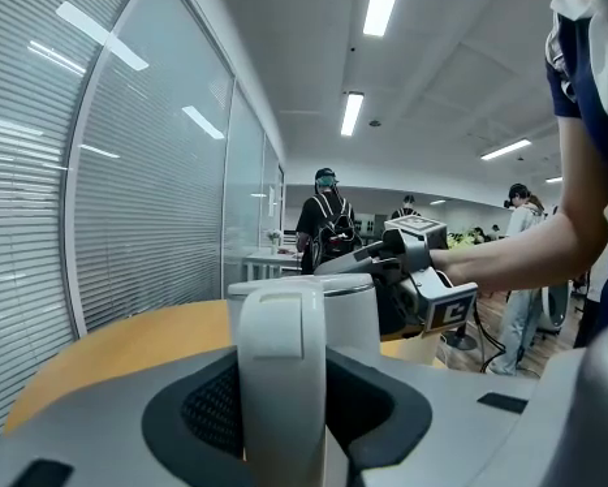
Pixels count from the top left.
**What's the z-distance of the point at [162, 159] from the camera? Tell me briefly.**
0.7 metres or so.

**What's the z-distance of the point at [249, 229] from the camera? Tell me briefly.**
1.9 metres or so.

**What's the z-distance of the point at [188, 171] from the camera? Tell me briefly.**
0.9 metres or so.

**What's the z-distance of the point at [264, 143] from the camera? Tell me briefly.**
2.2 metres or so.

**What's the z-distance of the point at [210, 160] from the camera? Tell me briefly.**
1.1 metres or so.

